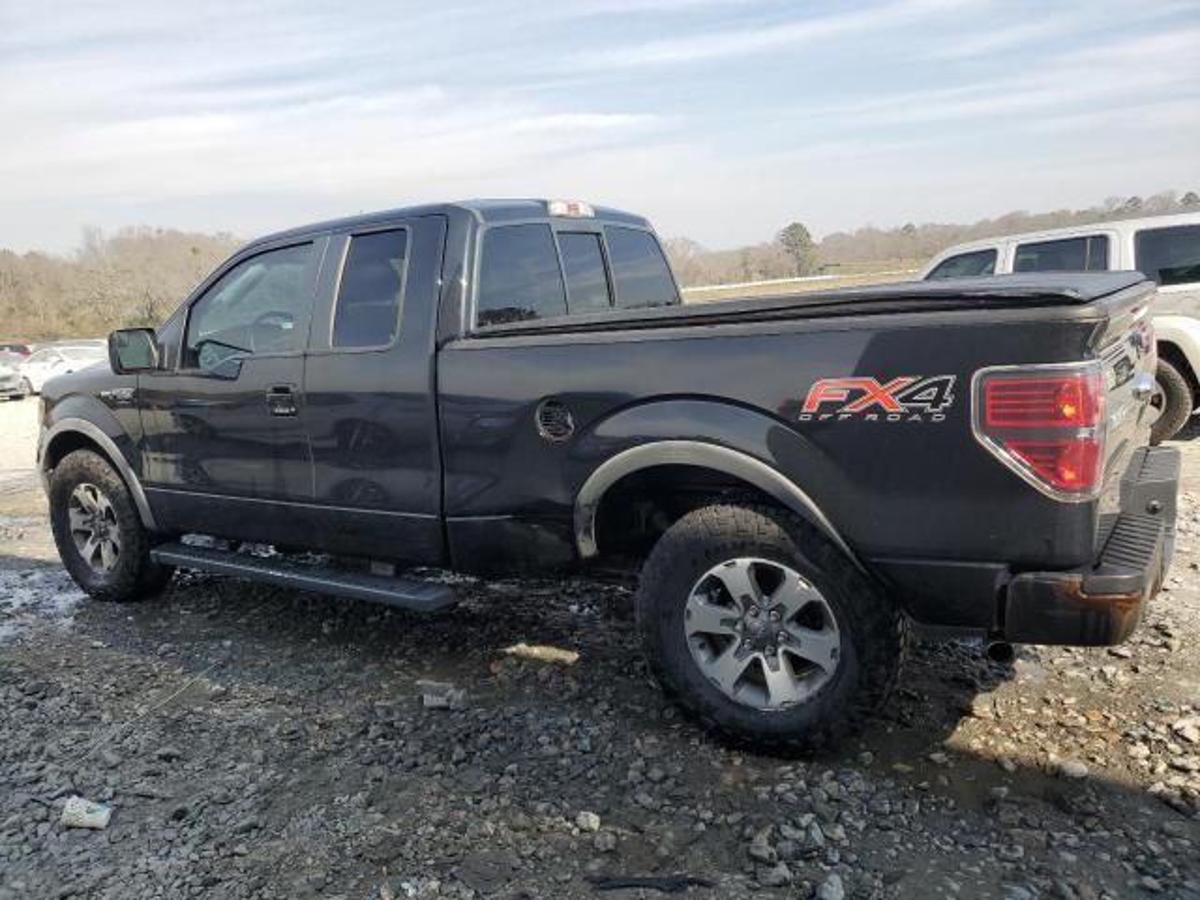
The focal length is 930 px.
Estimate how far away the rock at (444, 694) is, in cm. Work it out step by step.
Edges: (418, 693), (466, 693)
True span ≈ 19.7 cm
Span in the image = 466 − 418 = 48 px
Depth = focal length × true span / span in the image = 930 × 19.7 / 48 = 381.7 cm
